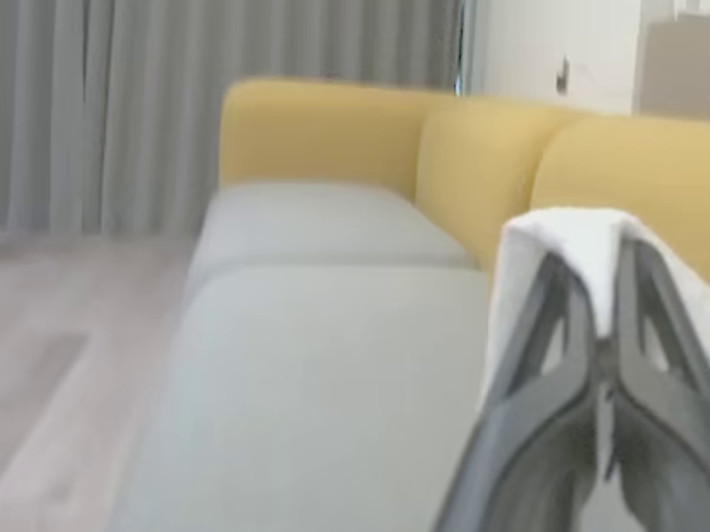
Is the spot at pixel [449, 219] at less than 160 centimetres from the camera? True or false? False.
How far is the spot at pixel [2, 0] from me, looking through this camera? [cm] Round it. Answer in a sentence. In this image, the depth of the spot at pixel [2, 0] is roughly 358 centimetres.
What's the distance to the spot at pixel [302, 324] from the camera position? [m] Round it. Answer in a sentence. The camera sees the spot at pixel [302, 324] at a depth of 1.18 metres.
